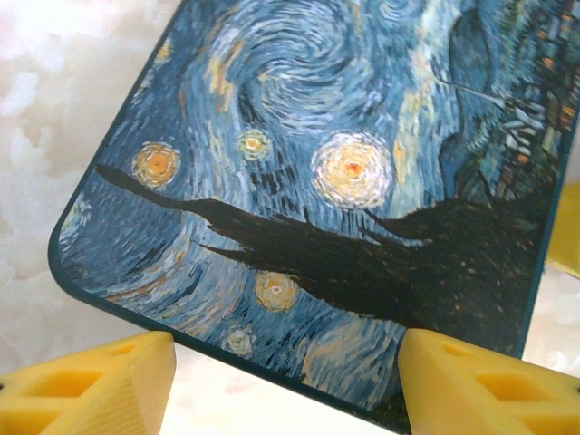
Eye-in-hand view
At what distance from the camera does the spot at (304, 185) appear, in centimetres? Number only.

10.6

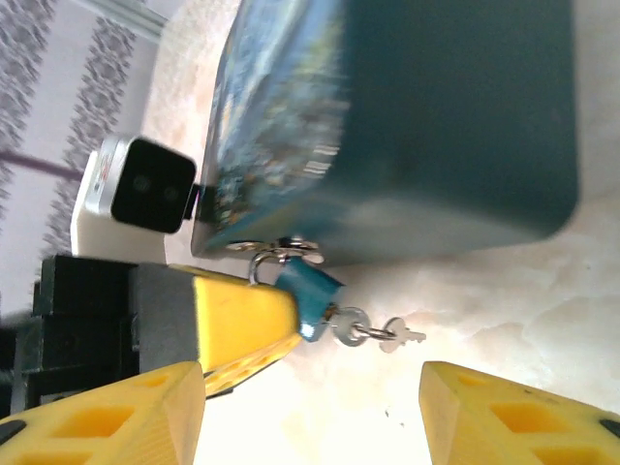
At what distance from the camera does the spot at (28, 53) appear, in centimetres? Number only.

63.9

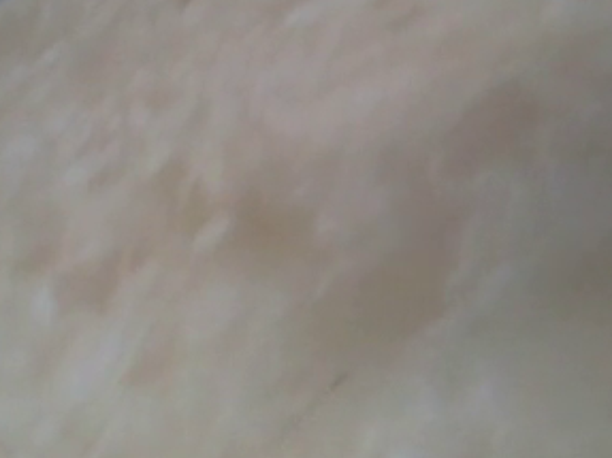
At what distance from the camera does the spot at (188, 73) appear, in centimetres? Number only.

34.4

